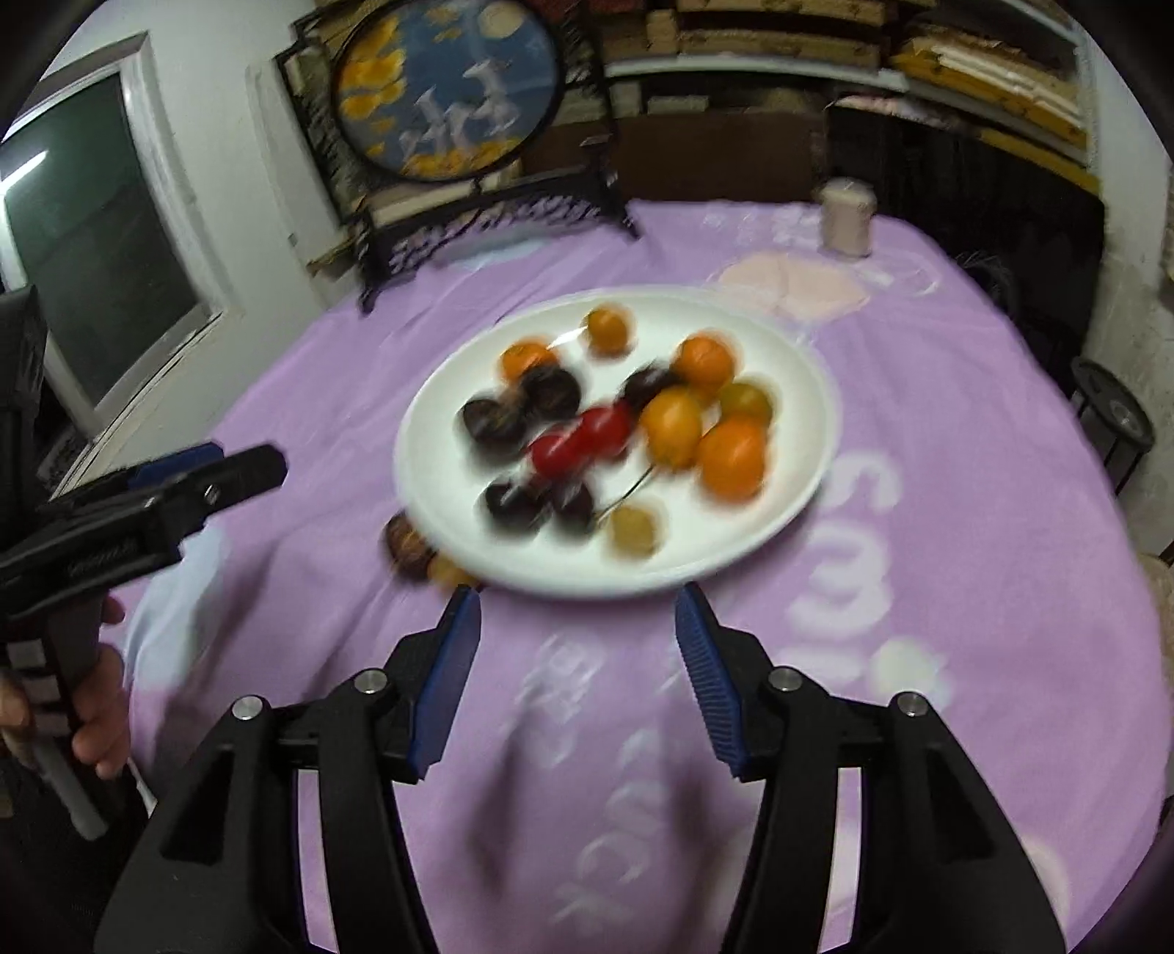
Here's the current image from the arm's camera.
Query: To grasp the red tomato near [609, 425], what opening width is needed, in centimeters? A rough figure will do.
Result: About 3 cm.
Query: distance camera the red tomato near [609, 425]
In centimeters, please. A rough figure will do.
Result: About 24 cm.
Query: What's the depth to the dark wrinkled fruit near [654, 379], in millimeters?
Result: About 241 mm.
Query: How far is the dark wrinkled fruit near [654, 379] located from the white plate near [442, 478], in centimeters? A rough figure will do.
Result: About 13 cm.
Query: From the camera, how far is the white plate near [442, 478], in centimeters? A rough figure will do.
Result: About 26 cm.
